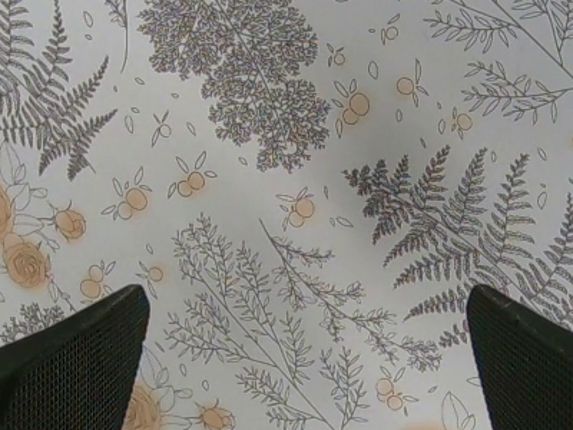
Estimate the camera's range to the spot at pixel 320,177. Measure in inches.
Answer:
~11.5 inches
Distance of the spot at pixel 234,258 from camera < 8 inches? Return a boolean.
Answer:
false
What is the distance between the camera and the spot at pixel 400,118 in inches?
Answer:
~11.0 inches
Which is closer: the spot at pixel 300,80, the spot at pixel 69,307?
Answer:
the spot at pixel 300,80
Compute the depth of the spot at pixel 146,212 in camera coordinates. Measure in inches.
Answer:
~12.4 inches
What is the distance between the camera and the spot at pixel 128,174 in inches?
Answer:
~12.4 inches
